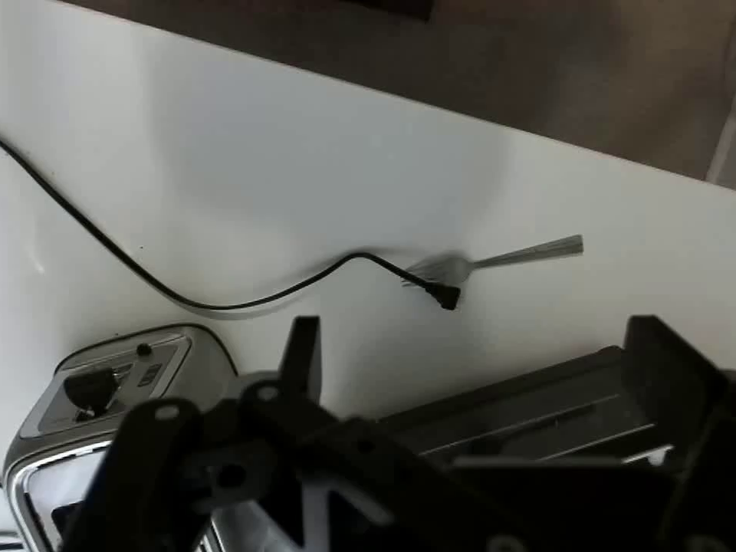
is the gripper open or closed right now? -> it's open
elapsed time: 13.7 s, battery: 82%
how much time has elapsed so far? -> 13.7 s
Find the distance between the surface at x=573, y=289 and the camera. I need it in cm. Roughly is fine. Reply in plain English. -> Roughly 63 cm from the viewpoint.
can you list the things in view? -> there's a fork, a black cable, a silver appliance with a knob, a long dark object and the gripper on or above a white surface.
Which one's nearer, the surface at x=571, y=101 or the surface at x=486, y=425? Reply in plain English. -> The nearer one is the surface at x=486, y=425.
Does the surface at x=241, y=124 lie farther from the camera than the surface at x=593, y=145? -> Nope
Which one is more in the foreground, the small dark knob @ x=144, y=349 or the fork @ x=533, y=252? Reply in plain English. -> The nearer one is the small dark knob.
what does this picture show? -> a robot gripper is over a white surface with a metal fork, a black cable lying across its tines, and a silver appliance with a dark knob off to the side.
